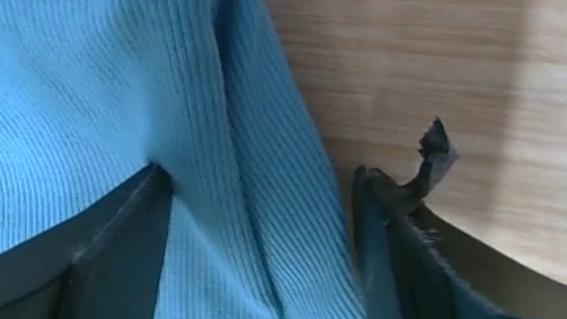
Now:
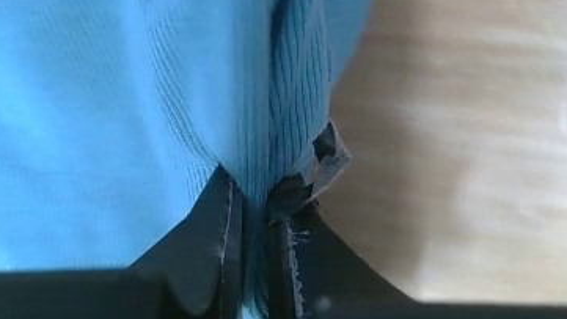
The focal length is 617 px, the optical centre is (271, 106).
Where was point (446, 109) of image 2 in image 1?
hidden
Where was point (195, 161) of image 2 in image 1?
moved
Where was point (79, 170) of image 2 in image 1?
hidden
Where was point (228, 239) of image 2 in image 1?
on the gripper
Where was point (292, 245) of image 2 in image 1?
on the gripper
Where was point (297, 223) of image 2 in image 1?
on the gripper
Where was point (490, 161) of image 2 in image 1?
hidden
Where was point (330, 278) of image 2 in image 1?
on the gripper
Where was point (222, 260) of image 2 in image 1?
on the gripper
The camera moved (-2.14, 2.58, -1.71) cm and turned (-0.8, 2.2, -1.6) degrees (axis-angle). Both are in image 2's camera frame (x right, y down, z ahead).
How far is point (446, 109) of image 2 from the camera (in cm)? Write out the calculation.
In image 1: hidden, so can't triangulate
Depth by eye: about 17.0 cm
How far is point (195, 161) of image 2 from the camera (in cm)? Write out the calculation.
In image 1: it moved, so can't triangulate
Depth by eye: about 13.1 cm
